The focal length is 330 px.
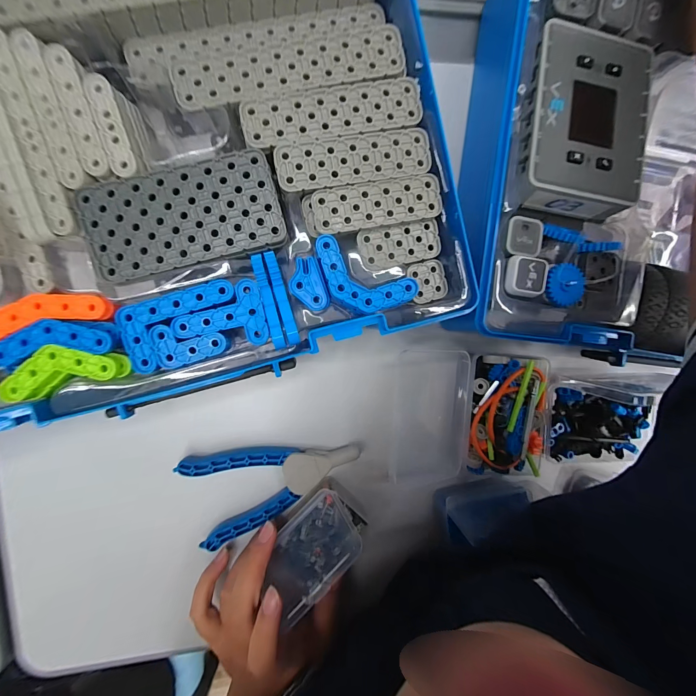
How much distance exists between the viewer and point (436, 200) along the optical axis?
0.195 m

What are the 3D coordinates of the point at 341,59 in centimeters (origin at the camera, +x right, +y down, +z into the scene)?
(-0.4, -16.0, 18.0)

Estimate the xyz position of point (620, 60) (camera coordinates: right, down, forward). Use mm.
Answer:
(166, -175, 198)

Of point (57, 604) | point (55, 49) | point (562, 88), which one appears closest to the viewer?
point (55, 49)

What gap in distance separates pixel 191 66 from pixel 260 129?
0.045m

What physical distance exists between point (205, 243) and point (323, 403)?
0.481ft

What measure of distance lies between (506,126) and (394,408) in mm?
205

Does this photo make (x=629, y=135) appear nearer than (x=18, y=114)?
No

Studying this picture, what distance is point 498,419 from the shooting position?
241mm

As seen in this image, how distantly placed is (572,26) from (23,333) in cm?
35.4

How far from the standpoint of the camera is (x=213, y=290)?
7.21 inches

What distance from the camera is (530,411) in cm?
24.7

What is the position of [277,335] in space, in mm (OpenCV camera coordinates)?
(-41, -7, 188)

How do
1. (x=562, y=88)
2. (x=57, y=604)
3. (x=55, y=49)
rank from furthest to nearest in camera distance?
(x=57, y=604) → (x=562, y=88) → (x=55, y=49)

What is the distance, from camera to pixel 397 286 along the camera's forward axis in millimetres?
195

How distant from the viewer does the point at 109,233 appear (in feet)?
0.564

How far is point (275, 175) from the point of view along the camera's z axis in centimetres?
18.0

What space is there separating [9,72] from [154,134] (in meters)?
0.063

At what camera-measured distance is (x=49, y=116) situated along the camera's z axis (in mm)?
163

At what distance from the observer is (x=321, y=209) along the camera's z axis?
0.187 metres

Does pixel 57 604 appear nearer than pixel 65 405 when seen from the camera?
No

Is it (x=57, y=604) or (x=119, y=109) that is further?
(x=57, y=604)

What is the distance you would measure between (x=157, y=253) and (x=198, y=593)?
0.228 m
